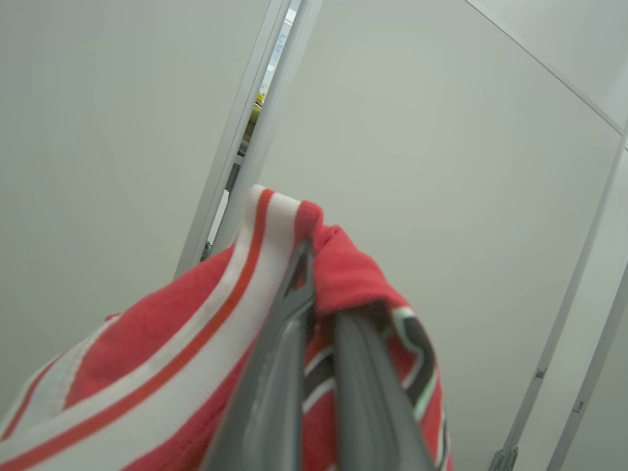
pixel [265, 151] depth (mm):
556
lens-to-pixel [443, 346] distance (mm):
810
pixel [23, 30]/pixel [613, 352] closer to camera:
pixel [23, 30]
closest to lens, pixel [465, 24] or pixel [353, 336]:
pixel [353, 336]
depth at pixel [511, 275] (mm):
863
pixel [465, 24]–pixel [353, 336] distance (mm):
804
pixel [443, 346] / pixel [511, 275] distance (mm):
279
